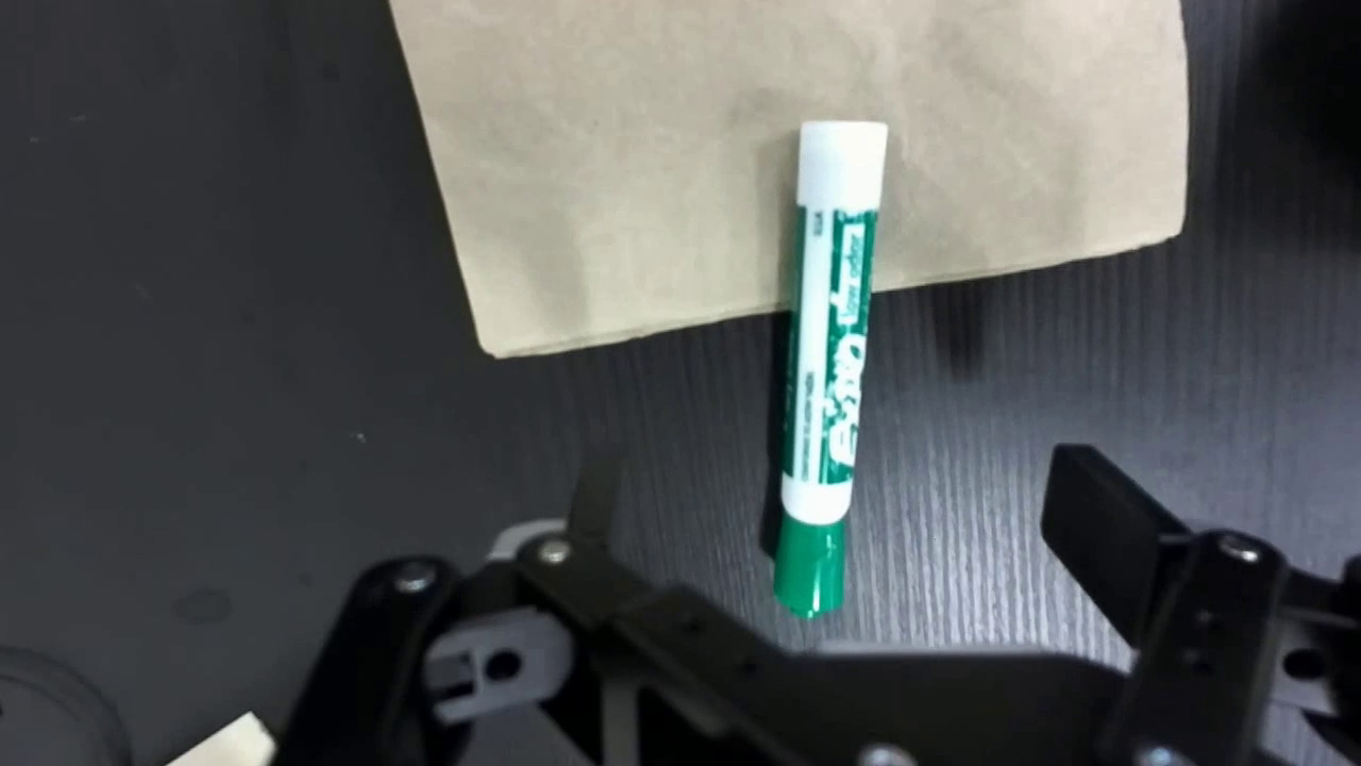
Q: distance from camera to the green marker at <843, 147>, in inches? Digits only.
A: 6.2
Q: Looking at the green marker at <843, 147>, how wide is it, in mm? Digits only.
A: 16
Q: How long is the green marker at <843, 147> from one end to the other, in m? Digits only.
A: 0.115
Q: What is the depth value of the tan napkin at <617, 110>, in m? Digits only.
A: 0.173
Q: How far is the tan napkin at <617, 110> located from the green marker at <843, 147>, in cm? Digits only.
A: 5.1
